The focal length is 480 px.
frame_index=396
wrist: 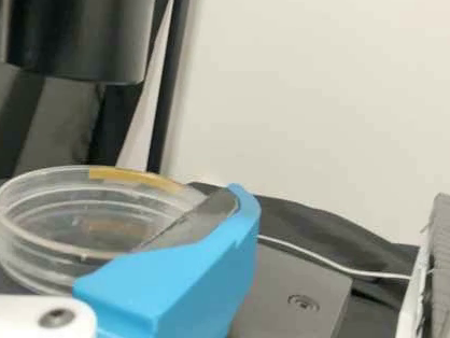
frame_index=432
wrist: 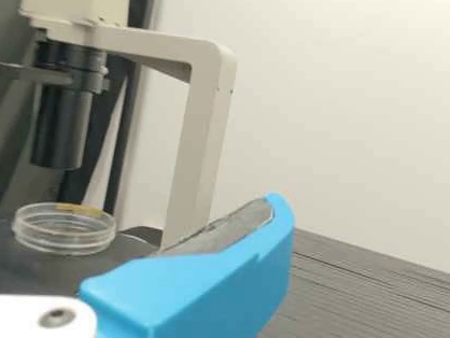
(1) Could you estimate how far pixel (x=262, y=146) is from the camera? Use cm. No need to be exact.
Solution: about 113 cm
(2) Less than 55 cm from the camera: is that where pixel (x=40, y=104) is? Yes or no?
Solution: yes
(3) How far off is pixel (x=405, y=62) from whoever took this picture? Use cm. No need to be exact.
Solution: about 102 cm
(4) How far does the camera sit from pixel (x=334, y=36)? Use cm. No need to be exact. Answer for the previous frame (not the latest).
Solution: about 82 cm
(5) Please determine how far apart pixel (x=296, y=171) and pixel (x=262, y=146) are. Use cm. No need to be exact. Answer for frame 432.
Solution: about 10 cm
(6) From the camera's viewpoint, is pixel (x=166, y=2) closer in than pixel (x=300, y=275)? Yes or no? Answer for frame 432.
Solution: no
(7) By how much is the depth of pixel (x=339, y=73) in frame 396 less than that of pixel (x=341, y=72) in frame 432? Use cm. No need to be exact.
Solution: 22 cm
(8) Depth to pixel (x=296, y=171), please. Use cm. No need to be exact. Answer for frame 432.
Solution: about 110 cm
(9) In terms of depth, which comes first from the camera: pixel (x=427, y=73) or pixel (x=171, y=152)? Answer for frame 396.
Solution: pixel (x=427, y=73)
